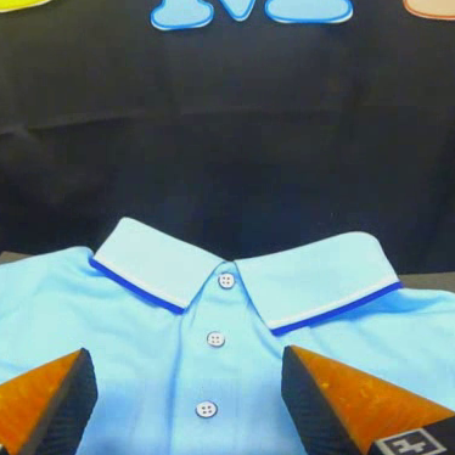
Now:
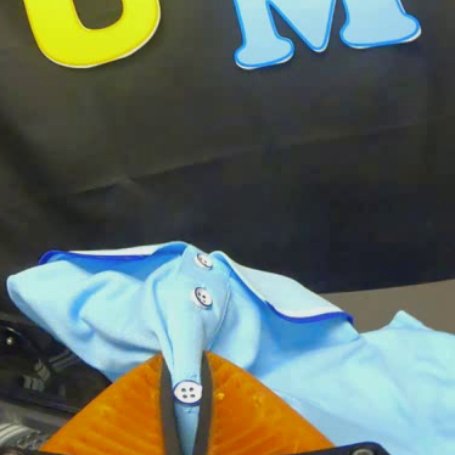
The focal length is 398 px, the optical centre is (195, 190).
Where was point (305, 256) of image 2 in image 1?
[202, 234]
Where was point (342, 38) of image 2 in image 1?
[266, 10]
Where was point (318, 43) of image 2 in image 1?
[240, 11]
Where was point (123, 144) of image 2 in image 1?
[22, 95]
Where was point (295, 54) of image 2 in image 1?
[213, 20]
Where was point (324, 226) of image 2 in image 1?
[216, 204]
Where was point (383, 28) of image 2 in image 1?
[312, 5]
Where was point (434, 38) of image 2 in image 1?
[367, 24]
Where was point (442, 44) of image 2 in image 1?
[374, 32]
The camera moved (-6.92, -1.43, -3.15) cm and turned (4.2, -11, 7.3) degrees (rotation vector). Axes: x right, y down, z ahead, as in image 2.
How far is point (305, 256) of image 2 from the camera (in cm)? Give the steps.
In image 1: (202, 234)
Lens distortion: too large to triangulate
Depth by eye ≈ 86.1 cm
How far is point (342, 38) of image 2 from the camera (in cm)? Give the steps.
In image 1: (266, 10)
Lens distortion: too large to triangulate
Depth by eye ≈ 64.1 cm
